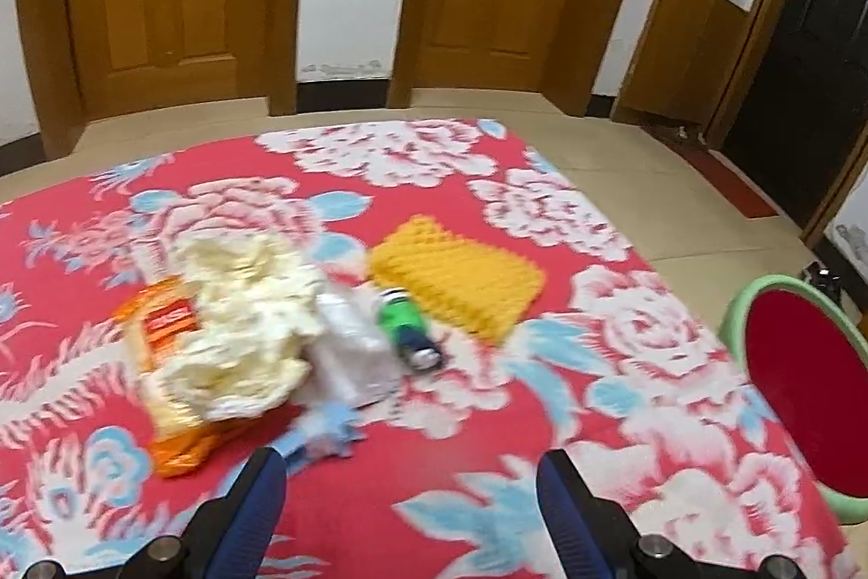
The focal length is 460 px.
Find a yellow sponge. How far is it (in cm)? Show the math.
Pixel: (469, 284)
Opposite edges: (380, 244), (525, 308)
Size in the image = sqrt((525 - 380)^2 + (308 - 244)^2) = 158 px
Actual size: about 8.2 cm
Depth = focal length * actual size / size in the image = 460 * 8.2 / 158 = 23.9 cm
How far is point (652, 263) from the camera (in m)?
1.255
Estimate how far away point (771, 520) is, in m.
0.174
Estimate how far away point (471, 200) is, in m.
0.308
